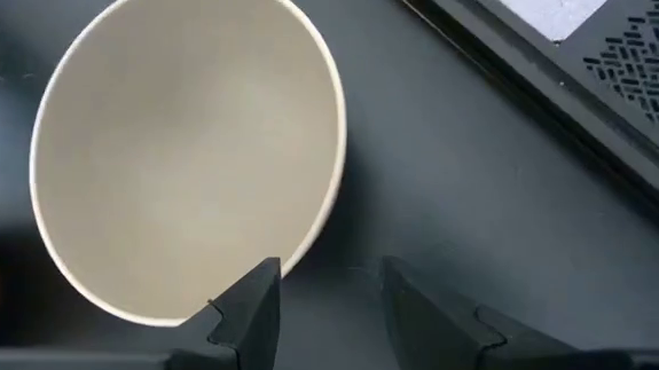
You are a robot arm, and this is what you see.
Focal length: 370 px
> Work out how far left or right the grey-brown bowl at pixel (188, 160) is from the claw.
7.3cm left.
